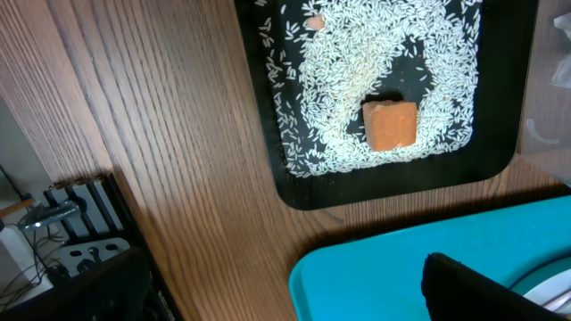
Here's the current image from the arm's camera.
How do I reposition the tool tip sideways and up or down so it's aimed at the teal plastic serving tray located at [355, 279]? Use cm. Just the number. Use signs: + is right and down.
[7.7, 18.8]
